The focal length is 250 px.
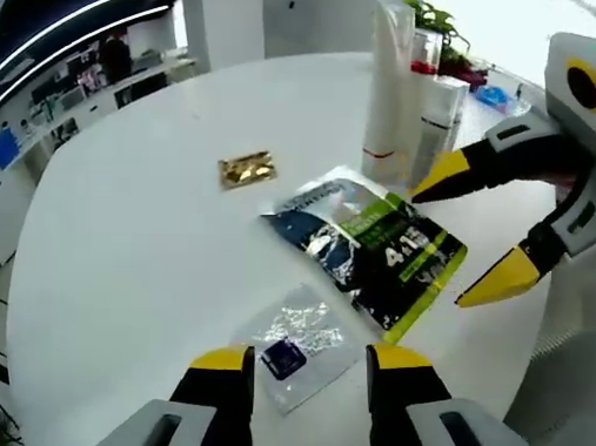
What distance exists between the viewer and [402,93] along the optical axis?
18.7 centimetres

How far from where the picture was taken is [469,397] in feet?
0.332

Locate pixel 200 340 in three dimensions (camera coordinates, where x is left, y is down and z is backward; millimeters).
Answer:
(65, 77, -143)

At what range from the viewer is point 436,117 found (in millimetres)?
177

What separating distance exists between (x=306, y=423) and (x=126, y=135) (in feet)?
1.963

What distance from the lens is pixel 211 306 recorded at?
0.529ft

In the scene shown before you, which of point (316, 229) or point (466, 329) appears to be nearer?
point (466, 329)

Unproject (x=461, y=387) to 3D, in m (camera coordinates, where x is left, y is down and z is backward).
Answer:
(-0.106, 0.104, -0.108)

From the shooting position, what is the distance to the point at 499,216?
215mm

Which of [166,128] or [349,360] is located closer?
[349,360]

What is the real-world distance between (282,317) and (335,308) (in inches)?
1.41

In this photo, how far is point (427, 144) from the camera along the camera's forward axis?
7.79 inches

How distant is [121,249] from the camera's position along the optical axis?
0.202 meters

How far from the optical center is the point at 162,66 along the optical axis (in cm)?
198.3

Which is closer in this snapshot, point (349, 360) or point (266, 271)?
point (349, 360)

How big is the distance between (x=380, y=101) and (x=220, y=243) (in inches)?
7.27

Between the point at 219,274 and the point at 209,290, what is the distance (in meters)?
0.015

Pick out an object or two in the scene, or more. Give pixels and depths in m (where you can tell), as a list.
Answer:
- tall white tube [387, 81]: 0.177 m
- round white table [138, 222]: 0.228 m
- small gold packet [246, 169]: 0.278 m
- dark square [289, 347]: 0.140 m
- potted plant [437, 18]
